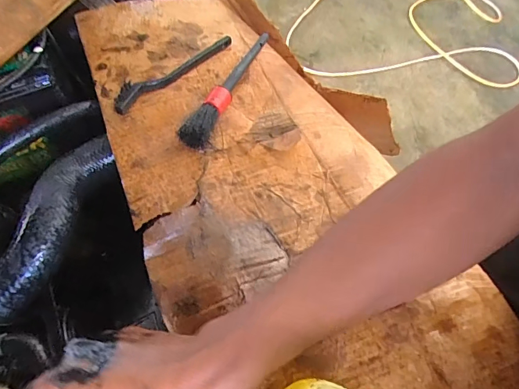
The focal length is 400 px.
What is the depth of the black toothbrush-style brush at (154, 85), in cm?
45.3
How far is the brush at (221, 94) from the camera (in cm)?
46.1
